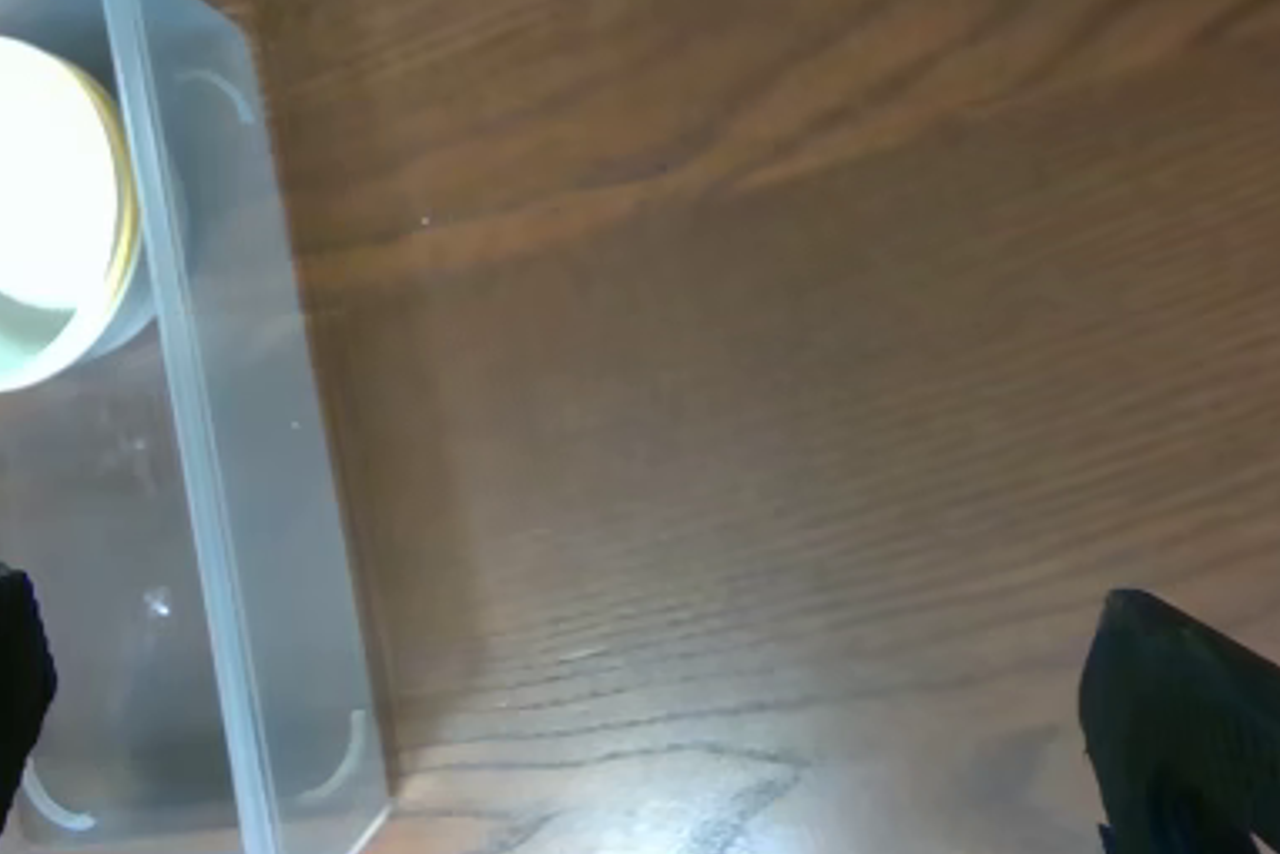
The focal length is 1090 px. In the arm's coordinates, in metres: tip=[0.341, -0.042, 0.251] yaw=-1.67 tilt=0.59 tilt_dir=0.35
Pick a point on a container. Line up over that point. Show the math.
Container: pixel (132, 477)
Going straight down, the gripper lands at: (784, 459)
Gap right in the image: about -0.240 m
Gap up in the image: about -0.013 m
Image right, in the arm's axes = (cos(yaw), sin(yaw)) = (cos(-1.67), sin(-1.67)) = (-0.099, -0.995)
Image up, in the arm's axes = (-sin(yaw), cos(yaw)) = (0.995, -0.099)
Move = gap right * image right + gap up * image up = -0.240 * (-0.099, -0.995) + (-0.013) * (0.995, -0.099) = (0.011, 0.240) m
Target = tip + move = (0.341, -0.042) + (0.011, 0.240) = (0.352, 0.198) m
Length of the move = sqrt(0.011^2 + 0.240^2) = 0.240 m
Lined up before the move (within 0.02 m)? 0.240 >= 0.02, so no
